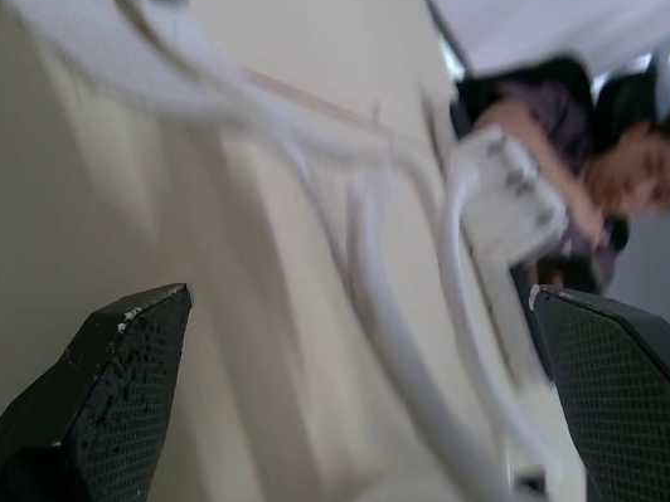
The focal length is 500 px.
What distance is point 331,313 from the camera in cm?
17.2

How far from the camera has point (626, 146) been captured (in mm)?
994

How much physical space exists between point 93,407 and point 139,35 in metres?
0.10

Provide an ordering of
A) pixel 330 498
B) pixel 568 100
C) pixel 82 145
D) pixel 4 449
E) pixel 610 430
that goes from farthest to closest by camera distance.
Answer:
1. pixel 568 100
2. pixel 330 498
3. pixel 82 145
4. pixel 610 430
5. pixel 4 449

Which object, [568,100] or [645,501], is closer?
[645,501]

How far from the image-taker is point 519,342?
413 mm

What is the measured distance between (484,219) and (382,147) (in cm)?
16.0

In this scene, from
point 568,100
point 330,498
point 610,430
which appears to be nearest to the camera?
point 610,430

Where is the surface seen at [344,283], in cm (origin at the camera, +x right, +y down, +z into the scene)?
(0.3, 1.3, 18.8)

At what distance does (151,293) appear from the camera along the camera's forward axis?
0.09 metres

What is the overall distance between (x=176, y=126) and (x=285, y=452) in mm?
91

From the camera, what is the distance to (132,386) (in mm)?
71

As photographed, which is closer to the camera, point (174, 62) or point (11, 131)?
point (11, 131)

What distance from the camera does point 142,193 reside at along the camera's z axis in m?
0.12

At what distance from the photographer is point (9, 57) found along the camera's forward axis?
95 millimetres

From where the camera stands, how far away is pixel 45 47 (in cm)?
10.3

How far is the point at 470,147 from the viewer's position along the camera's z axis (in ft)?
1.35

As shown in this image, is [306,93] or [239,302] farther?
[306,93]

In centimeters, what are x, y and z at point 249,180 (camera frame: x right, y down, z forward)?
(-2.6, -2.2, 15.4)

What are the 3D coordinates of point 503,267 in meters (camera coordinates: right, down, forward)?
(0.139, 0.014, 0.413)

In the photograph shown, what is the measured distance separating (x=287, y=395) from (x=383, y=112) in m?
0.22

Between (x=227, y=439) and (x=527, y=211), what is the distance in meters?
0.35

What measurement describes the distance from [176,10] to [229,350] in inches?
3.93
